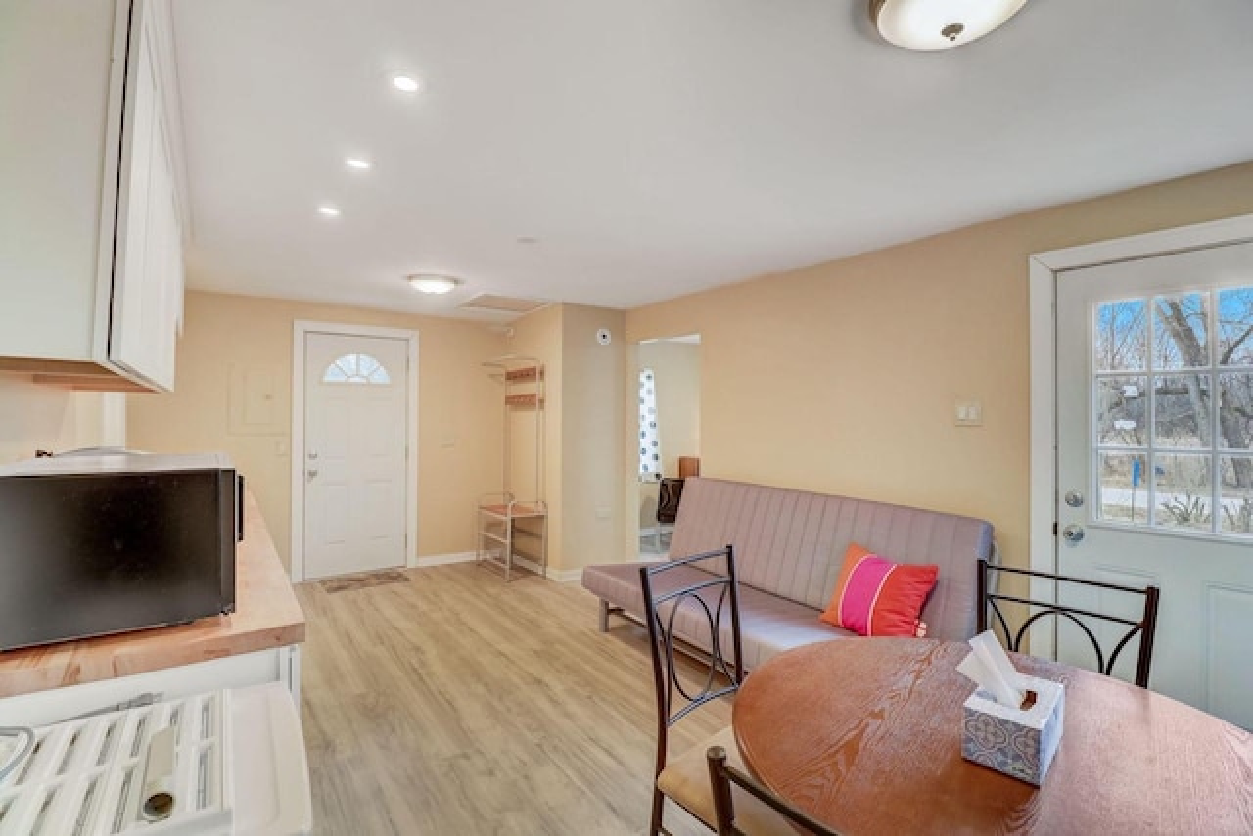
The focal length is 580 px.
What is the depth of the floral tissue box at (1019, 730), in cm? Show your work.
Opposite edges: (1022, 673), (1022, 781)
Actual size: about 20.1 cm
Apparent size = 781 - 673 = 108 px
Distance from the camera = focal length * actual size / apparent size = 580 * 20.1 / 108 = 107.9 cm
